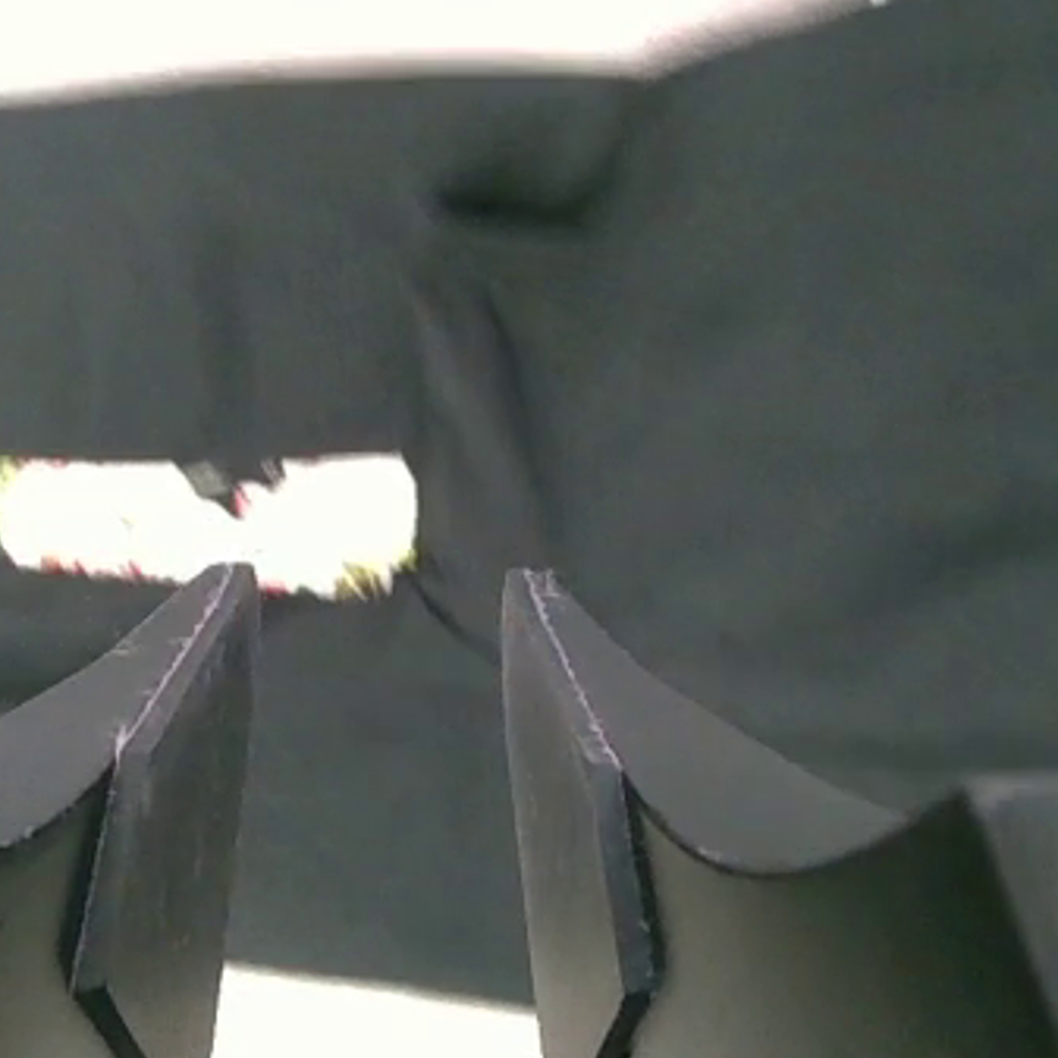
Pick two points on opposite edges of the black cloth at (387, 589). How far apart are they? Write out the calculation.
Actual size: about 26.3 cm
Opposite edges: (304, 79), (452, 990)
Size in pixels = sqrt((452 - 304)^2 + (990 - 79)^2) = 923 px
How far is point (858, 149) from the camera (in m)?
0.306
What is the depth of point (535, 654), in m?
0.117
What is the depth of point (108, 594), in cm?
37.3
